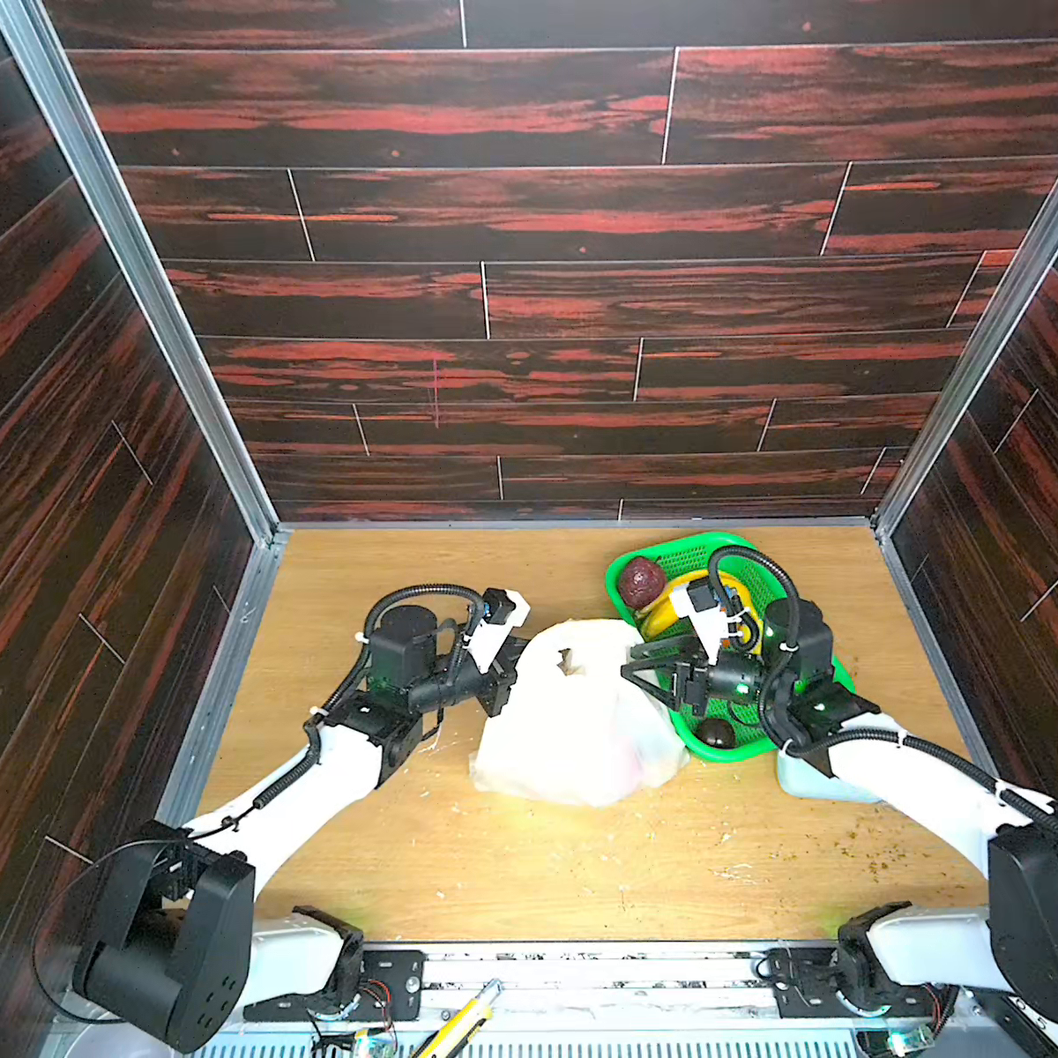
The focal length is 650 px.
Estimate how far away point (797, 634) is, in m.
0.618
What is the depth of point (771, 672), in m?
0.662
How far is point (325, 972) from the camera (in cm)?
63.2
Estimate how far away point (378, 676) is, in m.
0.648
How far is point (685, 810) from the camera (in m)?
0.894
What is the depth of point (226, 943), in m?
0.423
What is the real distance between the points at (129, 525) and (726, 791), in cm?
89.2
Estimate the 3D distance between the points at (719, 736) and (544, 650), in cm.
30.8
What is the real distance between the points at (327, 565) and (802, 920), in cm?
93.3
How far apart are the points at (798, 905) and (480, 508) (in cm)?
81.5
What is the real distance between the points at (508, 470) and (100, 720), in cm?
70.7
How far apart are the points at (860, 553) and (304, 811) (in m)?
1.040
